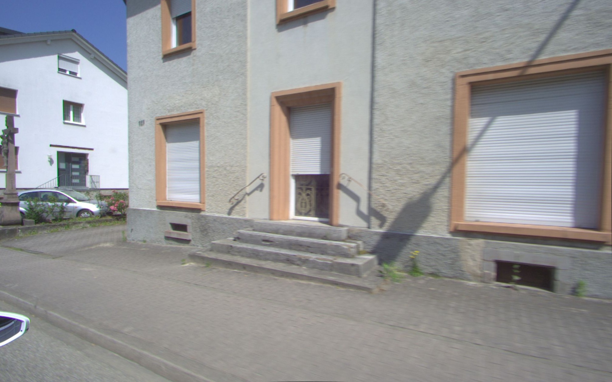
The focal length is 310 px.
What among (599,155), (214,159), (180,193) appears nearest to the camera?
(599,155)

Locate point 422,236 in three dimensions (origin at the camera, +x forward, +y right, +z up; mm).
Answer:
(4817, 1792, -581)

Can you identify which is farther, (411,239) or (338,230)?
(338,230)

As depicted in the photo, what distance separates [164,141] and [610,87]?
8.58 meters

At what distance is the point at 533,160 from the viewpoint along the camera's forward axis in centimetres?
431

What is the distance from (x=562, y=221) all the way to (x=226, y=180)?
5.92 metres

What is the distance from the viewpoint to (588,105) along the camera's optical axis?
157 inches

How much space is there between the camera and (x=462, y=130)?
178 inches

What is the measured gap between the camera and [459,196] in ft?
15.1

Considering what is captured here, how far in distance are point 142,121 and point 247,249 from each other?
5.29 meters

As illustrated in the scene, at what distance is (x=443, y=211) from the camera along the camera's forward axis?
4703 millimetres

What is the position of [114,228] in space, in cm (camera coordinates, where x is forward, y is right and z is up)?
(1134, -697, -112)

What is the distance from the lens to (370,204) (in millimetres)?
5328

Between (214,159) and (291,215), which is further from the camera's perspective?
(214,159)

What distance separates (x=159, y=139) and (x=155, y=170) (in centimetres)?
81

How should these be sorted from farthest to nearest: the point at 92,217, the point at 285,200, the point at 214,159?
the point at 92,217, the point at 214,159, the point at 285,200

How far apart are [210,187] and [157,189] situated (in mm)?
1925

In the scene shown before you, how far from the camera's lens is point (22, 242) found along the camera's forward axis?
9431 millimetres

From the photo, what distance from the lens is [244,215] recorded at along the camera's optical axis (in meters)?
6.69

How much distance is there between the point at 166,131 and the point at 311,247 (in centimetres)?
539

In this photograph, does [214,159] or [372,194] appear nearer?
[372,194]

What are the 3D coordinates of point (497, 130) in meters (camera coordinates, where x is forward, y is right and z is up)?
(4.51, 2.75, 0.92)

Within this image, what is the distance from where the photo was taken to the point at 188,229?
7.49m
